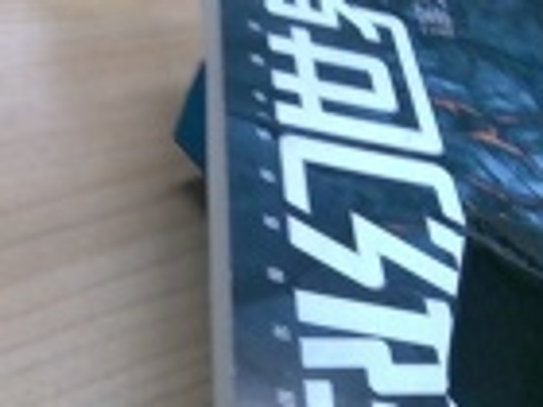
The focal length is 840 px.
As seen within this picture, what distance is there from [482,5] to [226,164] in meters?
0.122

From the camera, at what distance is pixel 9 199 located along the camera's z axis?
221 millimetres

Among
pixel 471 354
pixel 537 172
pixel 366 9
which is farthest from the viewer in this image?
pixel 366 9

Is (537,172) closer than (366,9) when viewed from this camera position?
Yes

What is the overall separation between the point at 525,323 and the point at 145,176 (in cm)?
16.6

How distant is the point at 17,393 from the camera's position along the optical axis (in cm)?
18.4

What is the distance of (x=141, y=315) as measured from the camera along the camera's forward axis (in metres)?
0.211

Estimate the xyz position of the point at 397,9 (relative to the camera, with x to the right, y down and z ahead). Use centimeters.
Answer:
(3.4, -5.4, 24.8)

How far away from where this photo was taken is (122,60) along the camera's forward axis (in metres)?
0.278

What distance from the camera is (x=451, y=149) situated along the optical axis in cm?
20.6

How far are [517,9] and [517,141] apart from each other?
0.223 feet

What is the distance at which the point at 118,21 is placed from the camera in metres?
0.292

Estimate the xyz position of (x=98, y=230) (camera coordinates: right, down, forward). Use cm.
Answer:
(-4.7, 0.7, 22.4)

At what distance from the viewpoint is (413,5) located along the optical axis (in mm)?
251

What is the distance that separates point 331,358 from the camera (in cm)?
15.1

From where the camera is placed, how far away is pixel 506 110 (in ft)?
0.743

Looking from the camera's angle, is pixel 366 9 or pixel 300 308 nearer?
pixel 300 308

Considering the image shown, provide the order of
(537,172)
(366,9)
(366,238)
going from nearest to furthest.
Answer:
1. (366,238)
2. (537,172)
3. (366,9)

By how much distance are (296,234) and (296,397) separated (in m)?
0.038

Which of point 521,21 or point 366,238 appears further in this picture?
point 521,21

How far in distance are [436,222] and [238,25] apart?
0.071m

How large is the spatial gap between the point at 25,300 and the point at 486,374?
13.2 centimetres

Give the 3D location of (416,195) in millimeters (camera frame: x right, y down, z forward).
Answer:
(30, -2, 191)
